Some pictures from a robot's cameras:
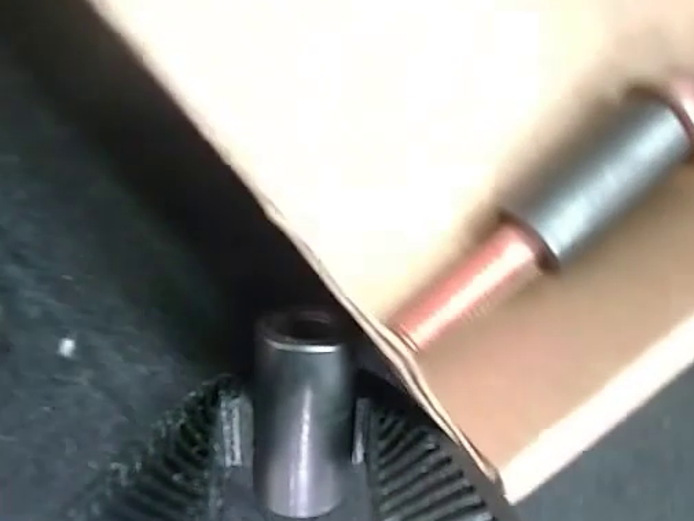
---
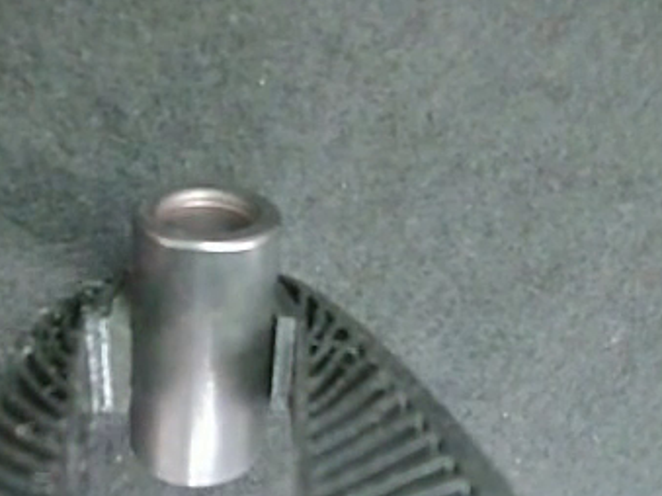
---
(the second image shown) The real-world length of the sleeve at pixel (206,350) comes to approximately 4.1cm.
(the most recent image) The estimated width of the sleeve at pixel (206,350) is 1.9cm.
